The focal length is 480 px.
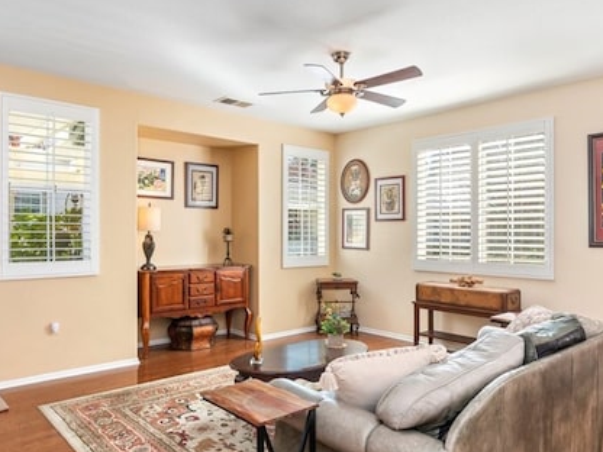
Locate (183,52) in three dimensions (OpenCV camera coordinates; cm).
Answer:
(-93, -136, 375)

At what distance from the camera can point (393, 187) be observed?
6.03m

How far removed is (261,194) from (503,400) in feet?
14.7

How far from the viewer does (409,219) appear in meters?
5.87

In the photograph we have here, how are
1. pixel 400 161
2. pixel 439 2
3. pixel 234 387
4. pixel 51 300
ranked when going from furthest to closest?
pixel 400 161 > pixel 51 300 > pixel 439 2 > pixel 234 387

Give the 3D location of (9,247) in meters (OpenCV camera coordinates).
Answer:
(-2.51, 0.18, 4.07)

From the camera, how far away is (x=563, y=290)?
456 cm

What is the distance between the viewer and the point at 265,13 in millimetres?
3088

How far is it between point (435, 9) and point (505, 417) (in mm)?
2453

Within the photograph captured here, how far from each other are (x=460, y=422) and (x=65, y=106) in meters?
4.29

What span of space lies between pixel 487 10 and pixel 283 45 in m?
1.42

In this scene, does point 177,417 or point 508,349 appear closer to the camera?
point 508,349

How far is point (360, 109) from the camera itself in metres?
5.37

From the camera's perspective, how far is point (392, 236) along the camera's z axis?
607cm

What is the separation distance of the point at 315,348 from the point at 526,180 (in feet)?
9.12

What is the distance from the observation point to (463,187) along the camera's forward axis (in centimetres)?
532

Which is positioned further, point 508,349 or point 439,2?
point 439,2

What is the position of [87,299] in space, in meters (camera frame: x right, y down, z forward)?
(-2.05, 0.70, 4.53)

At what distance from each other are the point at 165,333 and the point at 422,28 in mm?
4311

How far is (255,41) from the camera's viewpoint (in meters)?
3.51

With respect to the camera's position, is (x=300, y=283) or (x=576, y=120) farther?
(x=300, y=283)

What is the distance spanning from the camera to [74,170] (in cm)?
445

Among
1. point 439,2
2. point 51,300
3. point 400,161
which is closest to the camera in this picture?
point 439,2
